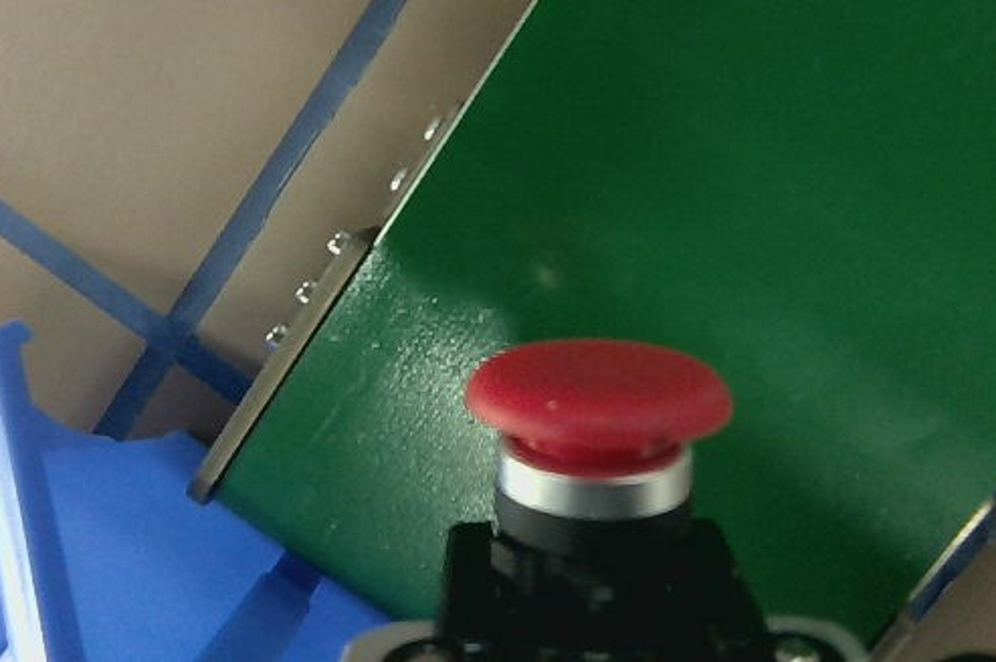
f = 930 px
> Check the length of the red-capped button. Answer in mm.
42 mm
